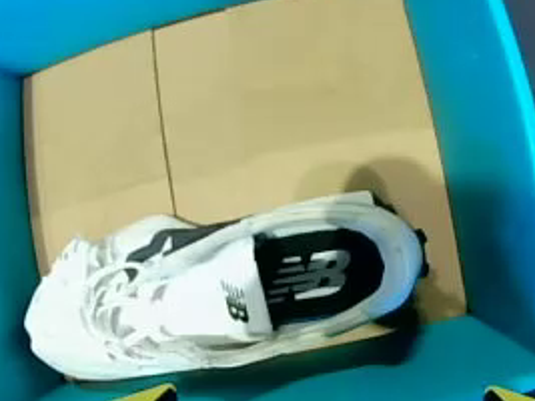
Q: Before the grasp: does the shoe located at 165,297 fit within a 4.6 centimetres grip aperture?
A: No
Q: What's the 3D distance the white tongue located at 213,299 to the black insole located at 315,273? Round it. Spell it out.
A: Seven centimetres
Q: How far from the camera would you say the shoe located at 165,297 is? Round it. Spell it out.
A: Twenty-three centimetres
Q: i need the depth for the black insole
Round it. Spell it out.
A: Twenty-seven centimetres
